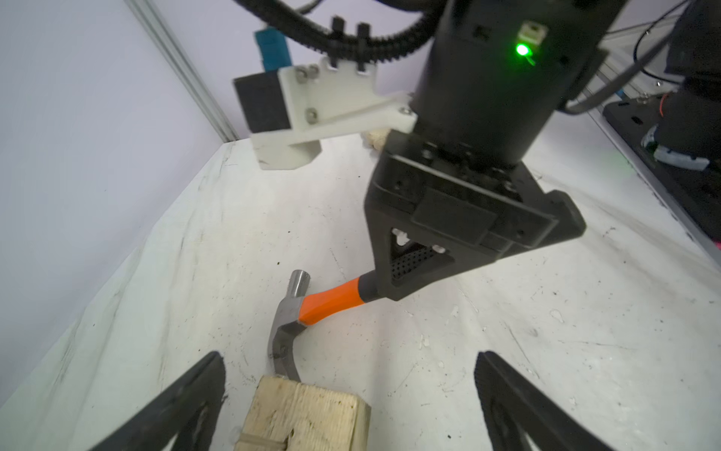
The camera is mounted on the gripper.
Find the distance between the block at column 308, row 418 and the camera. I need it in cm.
~16.9cm
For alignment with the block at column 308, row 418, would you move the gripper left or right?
Left
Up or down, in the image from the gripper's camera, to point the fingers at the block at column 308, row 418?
Down
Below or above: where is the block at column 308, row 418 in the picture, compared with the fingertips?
Below
